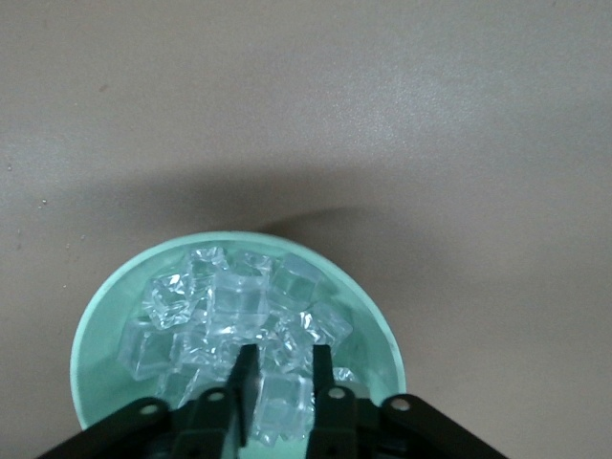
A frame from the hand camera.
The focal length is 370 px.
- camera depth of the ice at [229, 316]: 175 mm
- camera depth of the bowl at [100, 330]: 154 mm
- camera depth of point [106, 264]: 195 mm
